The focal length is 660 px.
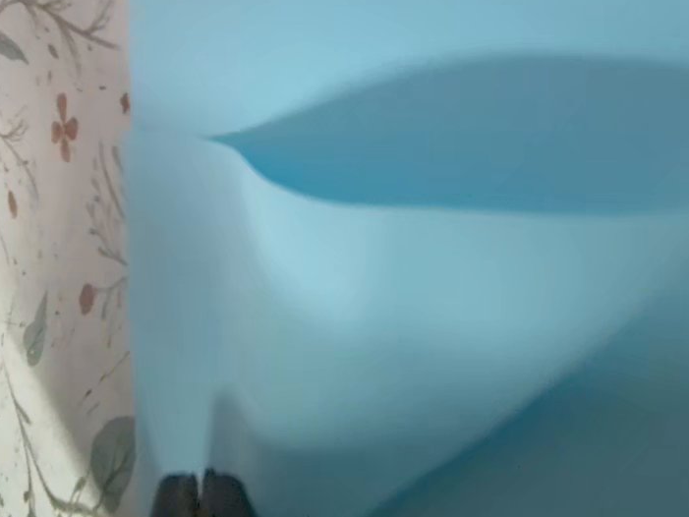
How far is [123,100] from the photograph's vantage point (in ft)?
0.383

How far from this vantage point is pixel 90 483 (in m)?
0.146

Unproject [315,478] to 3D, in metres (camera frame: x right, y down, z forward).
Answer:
(-0.005, 0.025, 0.091)

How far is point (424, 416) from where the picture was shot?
3.06 inches

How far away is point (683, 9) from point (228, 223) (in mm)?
62

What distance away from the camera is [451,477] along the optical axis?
0.255 feet

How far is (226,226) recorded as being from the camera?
0.098m

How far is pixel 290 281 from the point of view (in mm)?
89

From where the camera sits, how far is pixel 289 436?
0.093 metres

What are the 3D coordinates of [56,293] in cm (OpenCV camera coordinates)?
(-6.9, 0.8, 14.9)

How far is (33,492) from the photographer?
17.3cm

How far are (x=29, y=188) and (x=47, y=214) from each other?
14 millimetres

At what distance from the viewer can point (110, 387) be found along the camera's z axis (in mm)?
134

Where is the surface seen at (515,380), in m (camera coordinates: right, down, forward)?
(0.015, 0.010, 0.070)
